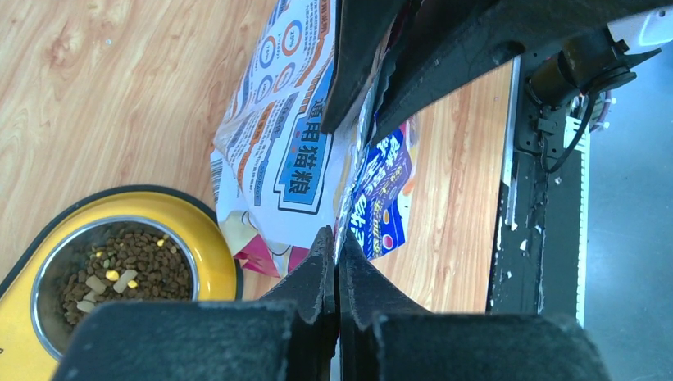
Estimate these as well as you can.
[request] Can you tell how far the point at x=48, y=47 is from the camera?
A: 26.2 cm B: 17.2 cm C: 40.1 cm
[reply] C
[request] Work out how far the point at x=472, y=77 is from the camera's viewpoint.
A: 7.7 cm B: 10.8 cm
[reply] B
[request] Is it the point at x=620, y=141 or the point at x=309, y=230 that's closer to the camera?
A: the point at x=309, y=230 B: the point at x=620, y=141
[reply] A
[request] Please estimate how far the point at x=117, y=273 lies from the point at x=472, y=77.
A: 7.9 cm B: 16.9 cm C: 77.4 cm D: 36.1 cm
[reply] D
[request] Does the point at x=570, y=249 appear closer to the camera than the point at x=308, y=103 in this picture?
A: Yes B: No
[reply] B
